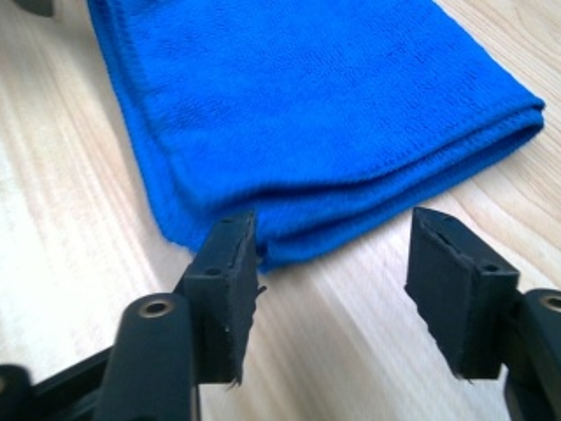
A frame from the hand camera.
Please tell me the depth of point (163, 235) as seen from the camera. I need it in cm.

14.4

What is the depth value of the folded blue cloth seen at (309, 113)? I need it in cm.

16.1

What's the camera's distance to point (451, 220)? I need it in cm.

8.8

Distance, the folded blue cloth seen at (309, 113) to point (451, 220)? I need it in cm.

8.9

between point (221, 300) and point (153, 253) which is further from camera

point (153, 253)

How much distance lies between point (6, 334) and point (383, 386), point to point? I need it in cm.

12.3

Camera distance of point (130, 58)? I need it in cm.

17.1

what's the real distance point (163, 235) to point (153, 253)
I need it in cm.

0.7

